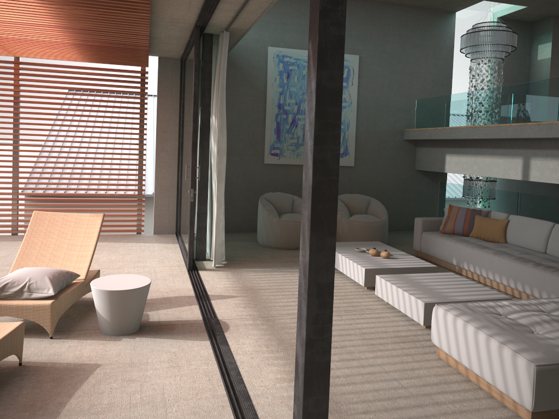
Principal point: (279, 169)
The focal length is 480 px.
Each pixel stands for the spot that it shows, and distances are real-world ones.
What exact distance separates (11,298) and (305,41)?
21.1ft

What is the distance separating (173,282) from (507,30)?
7.48 meters

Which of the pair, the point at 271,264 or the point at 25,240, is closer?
the point at 25,240

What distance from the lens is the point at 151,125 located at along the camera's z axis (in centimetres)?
1422

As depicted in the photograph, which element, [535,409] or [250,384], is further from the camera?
[250,384]

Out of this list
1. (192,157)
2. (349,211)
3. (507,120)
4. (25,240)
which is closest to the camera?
(25,240)

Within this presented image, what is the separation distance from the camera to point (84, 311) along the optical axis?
433cm

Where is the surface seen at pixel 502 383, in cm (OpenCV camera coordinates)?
(133, 128, 288)

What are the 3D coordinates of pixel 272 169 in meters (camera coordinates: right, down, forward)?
(-0.13, 0.02, 8.61)

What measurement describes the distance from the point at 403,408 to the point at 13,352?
250 centimetres

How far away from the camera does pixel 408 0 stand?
8.80 m

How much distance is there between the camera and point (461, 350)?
3259 millimetres

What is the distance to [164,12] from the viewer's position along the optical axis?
5.29 meters

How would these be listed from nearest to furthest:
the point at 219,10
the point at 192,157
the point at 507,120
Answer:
the point at 219,10 < the point at 192,157 < the point at 507,120

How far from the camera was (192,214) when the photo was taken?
5.78 metres

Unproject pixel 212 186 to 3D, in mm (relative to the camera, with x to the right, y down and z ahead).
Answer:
(-872, 232, 6288)

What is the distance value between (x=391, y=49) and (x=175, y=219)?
5048 millimetres

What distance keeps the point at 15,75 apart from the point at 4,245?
2644mm

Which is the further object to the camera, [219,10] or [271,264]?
[271,264]

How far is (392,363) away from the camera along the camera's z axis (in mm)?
3480

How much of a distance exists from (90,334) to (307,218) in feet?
8.67

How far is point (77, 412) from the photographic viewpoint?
273cm

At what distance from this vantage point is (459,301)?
420 cm
